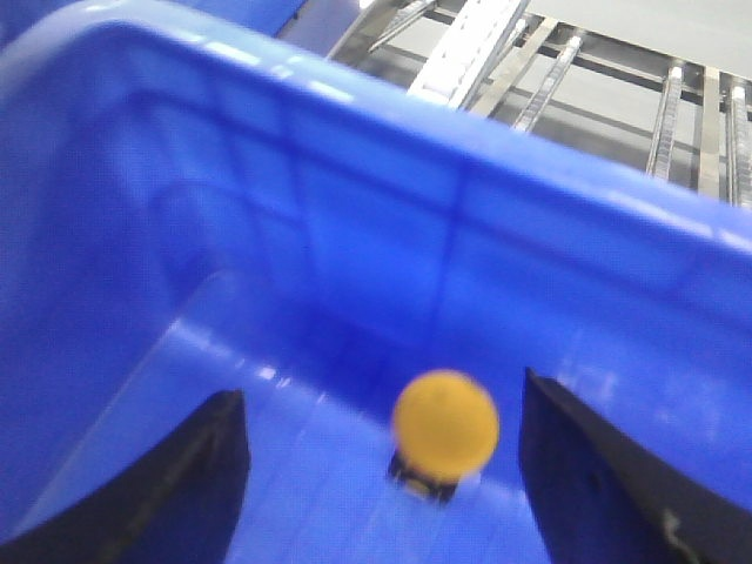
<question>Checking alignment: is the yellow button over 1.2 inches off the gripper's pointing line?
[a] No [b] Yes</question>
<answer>b</answer>
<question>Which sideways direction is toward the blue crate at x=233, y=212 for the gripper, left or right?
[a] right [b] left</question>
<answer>b</answer>
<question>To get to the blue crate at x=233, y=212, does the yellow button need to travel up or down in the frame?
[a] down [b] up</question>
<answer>b</answer>
